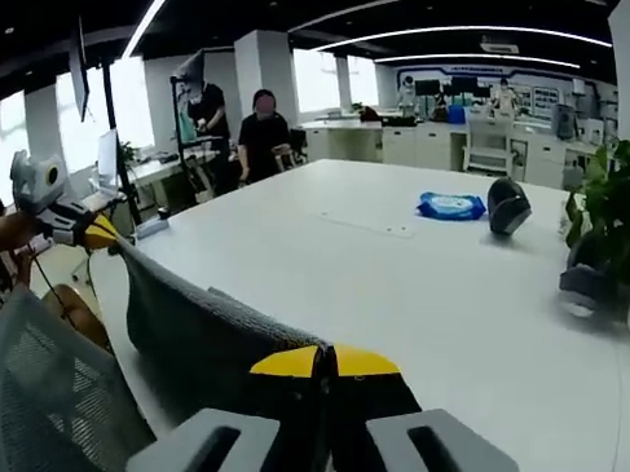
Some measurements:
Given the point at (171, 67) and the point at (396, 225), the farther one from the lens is the point at (171, 67).
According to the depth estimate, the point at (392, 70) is 19.0 feet from the camera.
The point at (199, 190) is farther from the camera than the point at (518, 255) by 6.8 feet.
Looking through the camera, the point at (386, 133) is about 9.2 feet away.
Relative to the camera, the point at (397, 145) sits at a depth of 9.1 feet.
